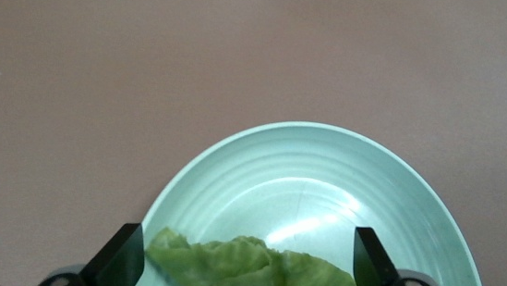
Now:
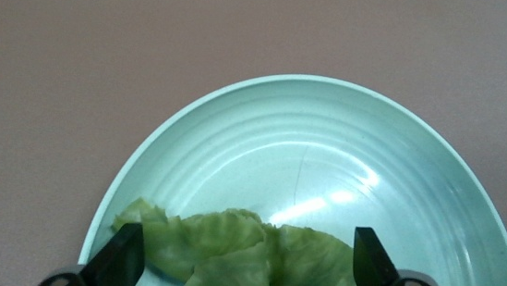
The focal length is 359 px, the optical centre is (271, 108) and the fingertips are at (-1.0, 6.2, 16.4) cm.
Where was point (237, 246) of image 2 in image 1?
[248, 269]
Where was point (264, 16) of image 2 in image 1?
[269, 64]
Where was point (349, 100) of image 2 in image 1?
[342, 142]
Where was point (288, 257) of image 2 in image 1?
[289, 278]
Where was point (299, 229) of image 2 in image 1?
[298, 254]
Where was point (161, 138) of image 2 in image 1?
[184, 177]
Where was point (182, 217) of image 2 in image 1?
[201, 243]
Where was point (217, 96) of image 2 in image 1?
[231, 141]
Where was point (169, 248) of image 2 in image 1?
[191, 270]
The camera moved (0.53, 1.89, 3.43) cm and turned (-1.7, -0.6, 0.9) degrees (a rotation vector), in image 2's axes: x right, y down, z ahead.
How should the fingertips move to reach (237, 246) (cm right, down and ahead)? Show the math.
In image 1: (248, 269)
Lens distortion: small
Corrected for the turn = (248, 269) rotated by (1.7, 0.6, -0.9) degrees = (254, 257)
Disparity in x = 254 − 237 = 17 px
Pixels from centre = 254 − 271 = -17 px
Depth = (focal length × move right − pixels from centre × move ahead) ÷ disparity = (359 × 0.53 − (-17) × 3.43) ÷ 17 = (190.27 − (-58.31)) ÷ 17 = 248.58 ÷ 17 = 14.6 cm
Right of the camera = (x − centre x) × depth ÷ focal length = (237 − 271) × 14.6 ÷ 359 = -1.4 cm
Down from the camera = (y − centre y) × depth ÷ focal length = (246 − 108) × 14.6 ÷ 359 = 5.6 cm
Offset = (right, down, depth) − fingertips = (-1.4, 5.6, 14.6) − (-1.0, 6.2, 16.4) = (-0.4, -0.6, -1.8) cm
Between the fingers? yes
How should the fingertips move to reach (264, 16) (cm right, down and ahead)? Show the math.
In image 1: (269, 64)
Lens distortion: small
Corrected for the turn = (269, 64) rotated by (1.7, 0.6, -0.9) degrees = (272, 53)
Disparity in y = 53 − 16 = 37 px
Pixels from centre = 53 − 108 = -55 px
Depth = (focal length × move down − pixels from centre × move ahead) ÷ disparity = (359 × 1.89 − (-55) × 3.43) ÷ 37 = (678.51 − (-188.65)) ÷ 37 = 867.16 ÷ 37 = 23.4 cm
Right of the camera = (x − centre x) × depth ÷ focal length = (264 − 271) × 23.4 ÷ 359 = -0.5 cm
Down from the camera = (y − centre y) × depth ÷ focal length = (16 − 108) × 23.4 ÷ 359 = -6.0 cm
Offset = (right, down, depth) − fingertips = (-0.5, -6.0, 23.4) − (-1.0, 6.2, 16.4) = (0.5, -12.2, 7.0) cm
Between the fingers? no
